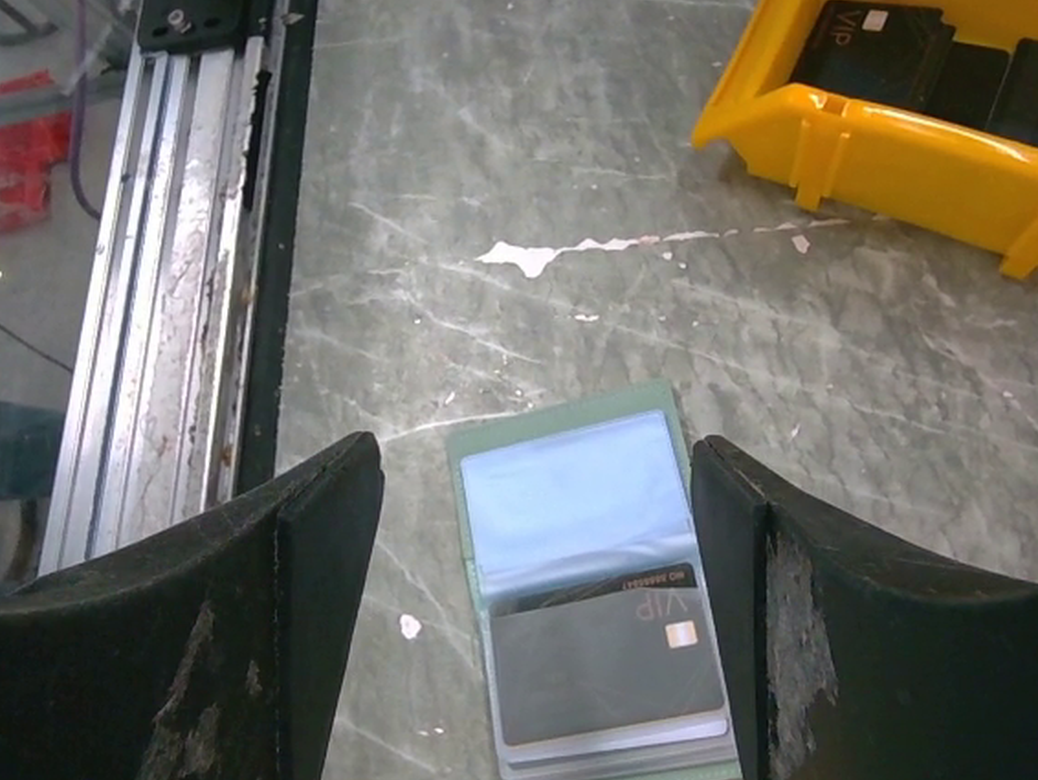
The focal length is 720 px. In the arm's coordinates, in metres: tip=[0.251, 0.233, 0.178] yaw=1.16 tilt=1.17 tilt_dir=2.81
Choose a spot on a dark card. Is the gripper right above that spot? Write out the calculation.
Dark card: pixel (607, 670)
Going straight down, the gripper lands at: (629, 508)
Gap right in the picture ≈ -0.008 m
Gap up in the picture ≈ -0.061 m
Picture right, in the arm's axes = (cos(yaw), sin(yaw)) = (cos(1.16), sin(1.16)) = (0.399, 0.917)
Picture up, in the arm's axes = (-sin(yaw), cos(yaw)) = (-0.917, 0.399)
Move = gap right × picture right + gap up × picture up = -0.008 × (0.399, 0.917) + (-0.061) × (-0.917, 0.399) = (0.053, -0.032) m
Goal = tip + move = (0.251, 0.233) + (0.053, -0.032) = (0.304, 0.201) m
Length of the move = √(0.053² + (-0.032)²) = 0.062 m
Lined up (within 0.02 m)? 0.062 ≥ 0.02, so no
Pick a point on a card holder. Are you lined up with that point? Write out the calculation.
Card holder: pixel (567, 505)
Going straight down, the gripper lands at: (629, 508)
Gap right in the picture ≈ -0.026 m
Gap up in the picture ≈ 0.002 m
Picture right, in the arm's axes = (cos(yaw), sin(yaw)) = (cos(1.16), sin(1.16)) = (0.399, 0.917)
Picture up, in the arm's axes = (-sin(yaw), cos(yaw)) = (-0.917, 0.399)
Move = gap right × picture right + gap up × picture up = -0.026 × (0.399, 0.917) + 0.002 × (-0.917, 0.399) = (-0.012, -0.023) m
Goal = tip + move = (0.251, 0.233) + (-0.012, -0.023) = (0.239, 0.210) m
Length of the move = √((-0.012)² + (-0.023)²) = 0.026 m
Lined up (within 0.02 m)? 0.026 ≥ 0.02, so no
